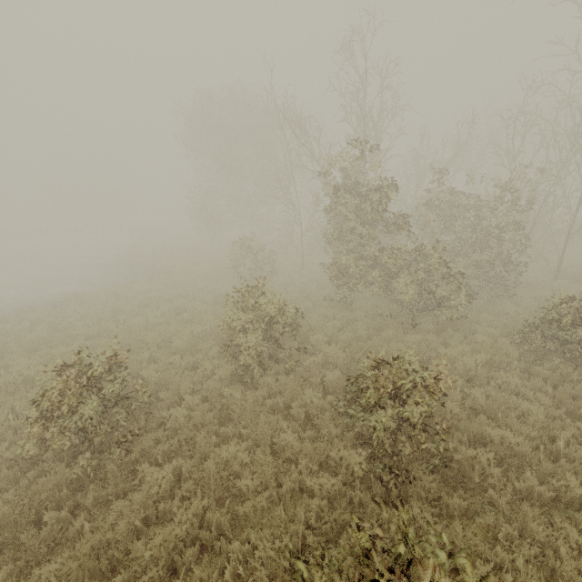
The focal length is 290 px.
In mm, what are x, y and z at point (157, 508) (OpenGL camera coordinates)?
(-2230, -3646, -4871)

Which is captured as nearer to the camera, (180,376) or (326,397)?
(326,397)

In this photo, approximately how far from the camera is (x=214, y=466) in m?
4.80

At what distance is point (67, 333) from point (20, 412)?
4224 mm

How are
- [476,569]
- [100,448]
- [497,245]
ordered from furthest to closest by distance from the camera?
[497,245] → [100,448] → [476,569]

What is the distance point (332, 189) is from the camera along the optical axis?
10.2m

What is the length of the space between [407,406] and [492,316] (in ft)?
27.0

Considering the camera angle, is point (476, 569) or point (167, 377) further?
point (167, 377)

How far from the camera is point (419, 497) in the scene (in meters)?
4.67

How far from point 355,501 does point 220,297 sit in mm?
10357

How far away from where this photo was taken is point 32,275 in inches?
915

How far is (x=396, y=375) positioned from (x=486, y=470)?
203 centimetres

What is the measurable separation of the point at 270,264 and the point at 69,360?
39.2ft

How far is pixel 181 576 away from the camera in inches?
148

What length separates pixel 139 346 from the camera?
980 centimetres

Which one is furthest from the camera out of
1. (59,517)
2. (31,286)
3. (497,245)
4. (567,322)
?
(31,286)

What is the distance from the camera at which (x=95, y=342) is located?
9.72 metres

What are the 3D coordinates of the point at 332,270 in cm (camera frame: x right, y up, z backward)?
(162, 80, -1137)

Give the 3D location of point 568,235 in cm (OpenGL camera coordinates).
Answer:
(1407, 279, -1474)

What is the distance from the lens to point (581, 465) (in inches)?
185

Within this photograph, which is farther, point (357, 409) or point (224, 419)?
point (224, 419)
